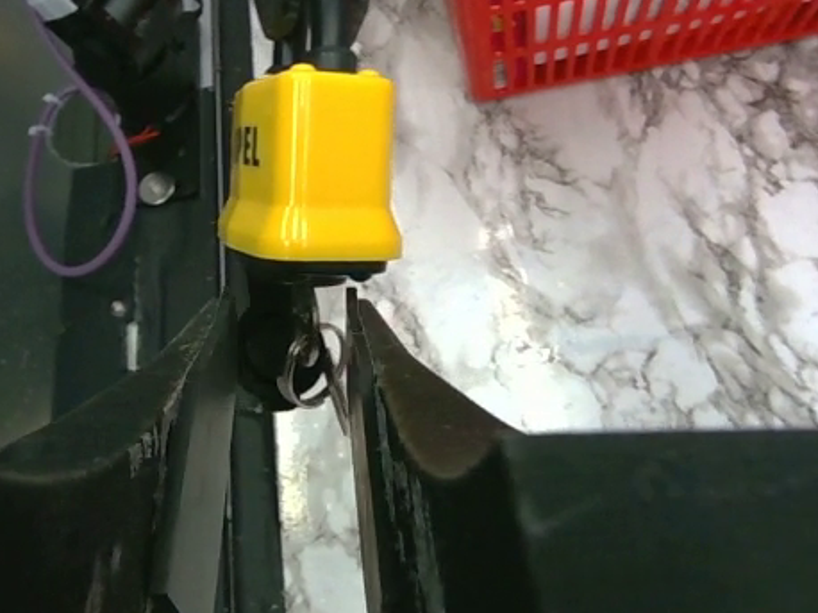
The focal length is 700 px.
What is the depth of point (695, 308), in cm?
44.1
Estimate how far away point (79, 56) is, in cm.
50.0
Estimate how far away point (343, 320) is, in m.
0.482
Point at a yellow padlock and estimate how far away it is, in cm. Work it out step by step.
Location: (311, 133)
Endpoints: (308, 263), (324, 71)
Size in the image = √((324 − 308)² + (263 − 71)²) = 193 px
Actual size ≈ 3.3 cm
Depth = focal length × actual size ÷ size in the image = 700 × 3.3 ÷ 193 = 12.0 cm
